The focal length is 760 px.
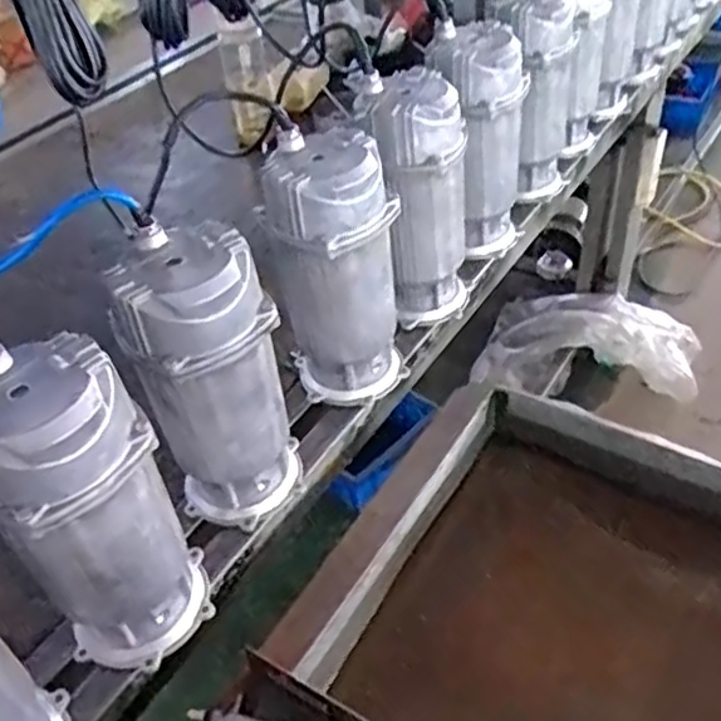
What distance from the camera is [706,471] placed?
82.5 cm

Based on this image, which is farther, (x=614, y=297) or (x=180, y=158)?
(x=614, y=297)

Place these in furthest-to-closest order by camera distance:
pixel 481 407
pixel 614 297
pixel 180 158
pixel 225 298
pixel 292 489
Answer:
1. pixel 614 297
2. pixel 180 158
3. pixel 481 407
4. pixel 292 489
5. pixel 225 298

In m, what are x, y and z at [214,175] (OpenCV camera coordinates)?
(-0.266, -0.337, 1.378)

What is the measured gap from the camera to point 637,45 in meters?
1.415

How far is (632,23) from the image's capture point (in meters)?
1.340

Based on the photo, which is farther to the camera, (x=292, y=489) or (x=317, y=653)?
(x=292, y=489)

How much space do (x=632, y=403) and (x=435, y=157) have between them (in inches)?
51.08

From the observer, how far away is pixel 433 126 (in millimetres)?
824

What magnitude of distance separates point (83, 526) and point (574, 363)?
5.215ft

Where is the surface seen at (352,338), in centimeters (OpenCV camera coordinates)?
(-0.9, -2.4, 84.1)

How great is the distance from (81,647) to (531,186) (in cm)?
91.0

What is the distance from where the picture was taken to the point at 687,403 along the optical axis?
1.902 meters

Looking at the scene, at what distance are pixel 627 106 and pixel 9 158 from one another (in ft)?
3.932

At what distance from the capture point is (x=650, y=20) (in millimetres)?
1428

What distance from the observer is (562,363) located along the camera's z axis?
1.916 meters

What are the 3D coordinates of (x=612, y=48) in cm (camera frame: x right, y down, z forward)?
(43.3, -53.7, 130.5)

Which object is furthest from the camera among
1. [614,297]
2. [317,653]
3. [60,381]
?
[614,297]

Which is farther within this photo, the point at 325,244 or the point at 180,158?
the point at 180,158

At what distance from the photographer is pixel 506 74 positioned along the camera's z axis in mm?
952

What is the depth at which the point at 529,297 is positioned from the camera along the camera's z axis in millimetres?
2042

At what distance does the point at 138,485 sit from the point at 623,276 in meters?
1.573

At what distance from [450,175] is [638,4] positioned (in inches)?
28.16
